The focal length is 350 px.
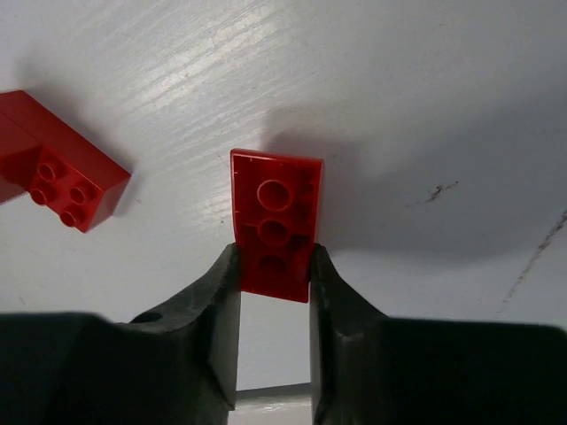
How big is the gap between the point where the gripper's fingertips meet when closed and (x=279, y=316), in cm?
4.8

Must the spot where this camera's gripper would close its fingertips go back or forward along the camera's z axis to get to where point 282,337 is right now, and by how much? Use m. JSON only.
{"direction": "forward", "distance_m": 0.038}

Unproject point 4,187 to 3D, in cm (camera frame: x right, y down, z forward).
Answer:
(-11.7, -1.0, 14.1)

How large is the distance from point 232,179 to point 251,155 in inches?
0.49

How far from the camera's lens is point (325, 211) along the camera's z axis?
146mm

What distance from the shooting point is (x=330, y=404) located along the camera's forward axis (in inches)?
2.67

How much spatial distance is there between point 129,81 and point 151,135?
0.90 inches

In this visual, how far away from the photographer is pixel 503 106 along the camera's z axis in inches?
4.42

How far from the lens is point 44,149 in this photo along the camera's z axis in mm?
145

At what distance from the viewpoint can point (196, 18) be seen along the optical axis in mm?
124

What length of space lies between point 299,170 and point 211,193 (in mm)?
55

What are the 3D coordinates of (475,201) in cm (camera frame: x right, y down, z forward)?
(6.9, -0.3, 12.8)

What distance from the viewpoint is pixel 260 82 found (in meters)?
0.128

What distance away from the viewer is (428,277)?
14.8cm

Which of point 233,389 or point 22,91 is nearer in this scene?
point 233,389

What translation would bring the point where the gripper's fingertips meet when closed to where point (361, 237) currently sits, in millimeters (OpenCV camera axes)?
(35, -7, -2)

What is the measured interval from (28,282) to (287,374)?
0.576ft

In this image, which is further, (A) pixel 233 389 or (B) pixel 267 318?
(B) pixel 267 318

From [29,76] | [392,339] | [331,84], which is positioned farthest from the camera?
[29,76]

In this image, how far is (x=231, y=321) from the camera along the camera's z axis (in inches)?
3.67

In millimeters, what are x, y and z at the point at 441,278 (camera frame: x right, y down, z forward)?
(64, 29, 147)

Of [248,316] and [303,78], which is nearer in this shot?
[303,78]

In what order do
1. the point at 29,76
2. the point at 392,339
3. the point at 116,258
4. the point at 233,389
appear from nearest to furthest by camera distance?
the point at 392,339
the point at 233,389
the point at 29,76
the point at 116,258

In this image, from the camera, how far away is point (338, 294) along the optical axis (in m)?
0.093

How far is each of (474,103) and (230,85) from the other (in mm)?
86

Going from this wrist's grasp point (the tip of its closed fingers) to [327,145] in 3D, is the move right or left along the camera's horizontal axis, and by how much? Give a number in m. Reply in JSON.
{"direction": "right", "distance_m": 0.019}

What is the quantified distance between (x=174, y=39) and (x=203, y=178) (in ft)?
0.183
